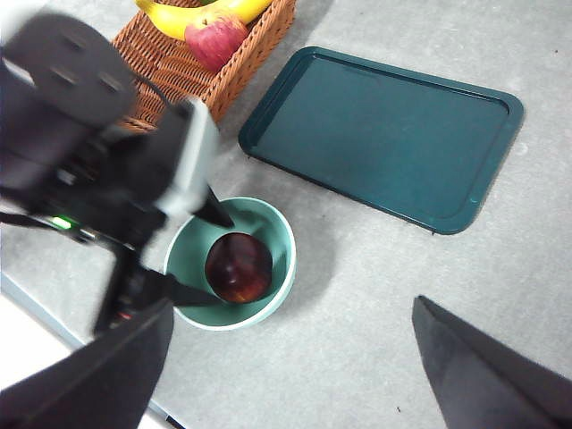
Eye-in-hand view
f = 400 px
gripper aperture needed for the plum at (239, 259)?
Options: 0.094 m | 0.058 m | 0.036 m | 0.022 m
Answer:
0.058 m
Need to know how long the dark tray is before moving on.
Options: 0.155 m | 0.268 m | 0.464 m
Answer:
0.268 m
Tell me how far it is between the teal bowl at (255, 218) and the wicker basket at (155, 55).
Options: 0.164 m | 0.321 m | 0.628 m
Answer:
0.321 m
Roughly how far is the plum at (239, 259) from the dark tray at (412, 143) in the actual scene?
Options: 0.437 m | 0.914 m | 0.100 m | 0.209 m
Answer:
0.209 m
